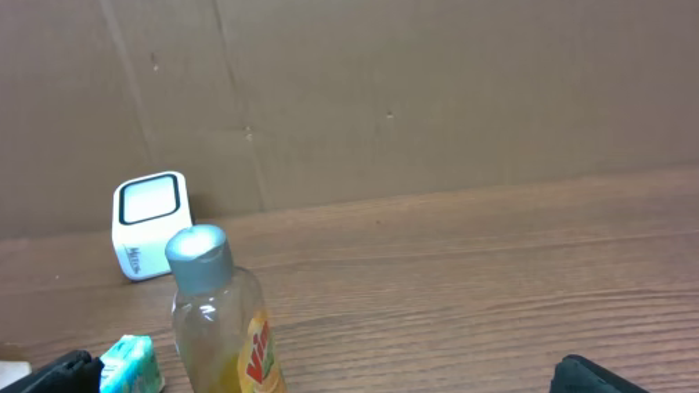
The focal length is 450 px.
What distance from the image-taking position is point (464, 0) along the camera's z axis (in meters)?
0.54

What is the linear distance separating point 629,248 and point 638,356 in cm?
15.5

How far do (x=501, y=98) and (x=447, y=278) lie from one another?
0.882 ft

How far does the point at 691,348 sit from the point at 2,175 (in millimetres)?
861

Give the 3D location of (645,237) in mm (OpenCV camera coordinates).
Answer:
(300, 42, 458)

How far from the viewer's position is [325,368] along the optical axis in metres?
0.35

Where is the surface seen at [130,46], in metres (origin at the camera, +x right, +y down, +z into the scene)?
(-0.283, -0.194, 0.576)

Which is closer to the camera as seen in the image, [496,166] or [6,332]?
[6,332]

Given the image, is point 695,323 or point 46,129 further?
point 46,129

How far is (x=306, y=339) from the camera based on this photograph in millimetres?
386

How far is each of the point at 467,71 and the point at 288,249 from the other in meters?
0.31

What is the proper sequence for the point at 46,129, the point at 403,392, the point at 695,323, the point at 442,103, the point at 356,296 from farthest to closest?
the point at 46,129 → the point at 442,103 → the point at 356,296 → the point at 695,323 → the point at 403,392

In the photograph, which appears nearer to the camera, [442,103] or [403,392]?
[403,392]

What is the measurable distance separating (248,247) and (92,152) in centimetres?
29.0

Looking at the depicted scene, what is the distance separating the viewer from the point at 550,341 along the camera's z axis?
0.34 meters

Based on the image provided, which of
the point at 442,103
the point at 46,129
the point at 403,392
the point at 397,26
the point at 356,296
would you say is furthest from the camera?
the point at 46,129

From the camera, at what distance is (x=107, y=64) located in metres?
0.59

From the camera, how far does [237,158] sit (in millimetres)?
634

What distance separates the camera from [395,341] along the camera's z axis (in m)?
0.37

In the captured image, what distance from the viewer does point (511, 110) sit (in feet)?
1.93

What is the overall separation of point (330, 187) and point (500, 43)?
0.944 feet

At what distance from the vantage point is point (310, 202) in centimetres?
65.6

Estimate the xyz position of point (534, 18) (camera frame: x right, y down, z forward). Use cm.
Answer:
(21.9, -21.0, 54.2)
